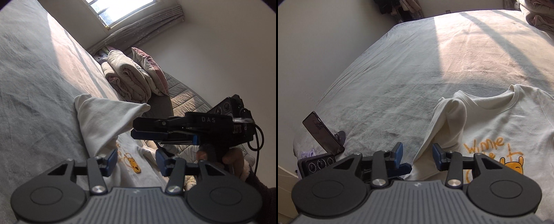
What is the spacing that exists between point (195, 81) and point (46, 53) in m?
1.595

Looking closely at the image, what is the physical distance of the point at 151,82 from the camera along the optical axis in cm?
119.6

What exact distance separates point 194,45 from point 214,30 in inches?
24.62

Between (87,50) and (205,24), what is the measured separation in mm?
2368

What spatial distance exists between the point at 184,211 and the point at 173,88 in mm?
1529

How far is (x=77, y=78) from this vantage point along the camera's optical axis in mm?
385

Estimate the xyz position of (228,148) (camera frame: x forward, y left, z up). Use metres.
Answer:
(0.173, -0.154, -0.046)

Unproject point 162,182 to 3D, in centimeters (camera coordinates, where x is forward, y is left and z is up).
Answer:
(41.6, -9.2, -21.8)

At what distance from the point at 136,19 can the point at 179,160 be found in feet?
8.980

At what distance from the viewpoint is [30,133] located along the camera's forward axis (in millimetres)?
107

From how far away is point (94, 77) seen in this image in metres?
0.641

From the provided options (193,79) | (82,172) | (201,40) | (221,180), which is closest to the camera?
(221,180)

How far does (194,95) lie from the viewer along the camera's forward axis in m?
1.307

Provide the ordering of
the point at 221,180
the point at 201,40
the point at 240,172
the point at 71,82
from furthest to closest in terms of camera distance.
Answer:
the point at 201,40 > the point at 71,82 > the point at 240,172 > the point at 221,180

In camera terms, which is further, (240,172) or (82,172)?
(240,172)

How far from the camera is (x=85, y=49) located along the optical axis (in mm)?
1982

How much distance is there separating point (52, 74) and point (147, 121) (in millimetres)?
237

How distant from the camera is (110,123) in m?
0.202

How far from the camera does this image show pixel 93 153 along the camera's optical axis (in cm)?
16.9

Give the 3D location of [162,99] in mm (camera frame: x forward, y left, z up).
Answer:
(1385, -288, 241)

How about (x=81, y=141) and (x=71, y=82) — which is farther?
(x=71, y=82)

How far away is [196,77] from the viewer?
1.475 meters

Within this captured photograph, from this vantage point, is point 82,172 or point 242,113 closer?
point 82,172
